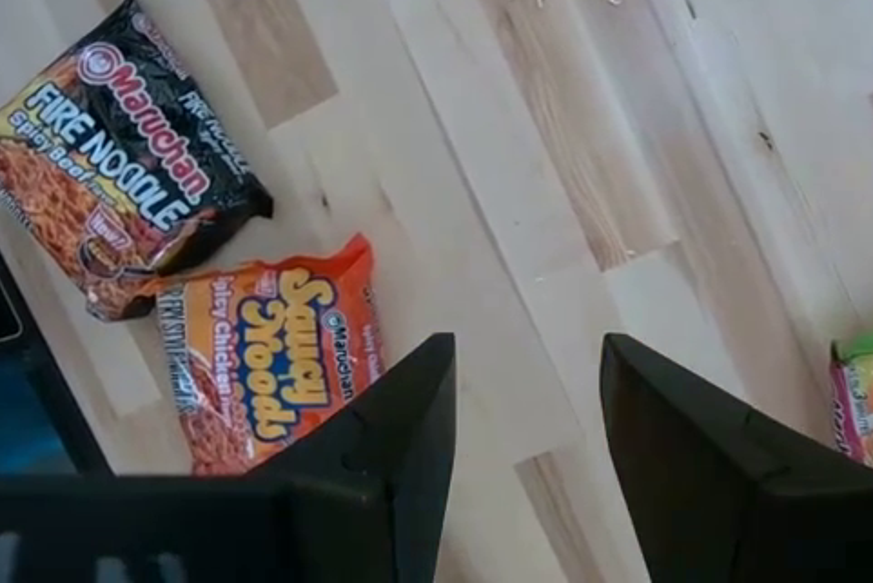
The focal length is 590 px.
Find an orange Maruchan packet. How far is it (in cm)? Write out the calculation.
Position in the image: (269, 322)
Edges: (173, 385), (378, 335)
Span in the image = sqrt((378 - 173)**2 + (385 - 335)**2) = 211 px
True span ~ 10.8 cm
Distance from the camera = focal length * true span / span in the image = 590 * 10.8 / 211 = 30.2 cm
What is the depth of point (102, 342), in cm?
34.8
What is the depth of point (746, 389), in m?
0.310
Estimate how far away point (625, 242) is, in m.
0.310
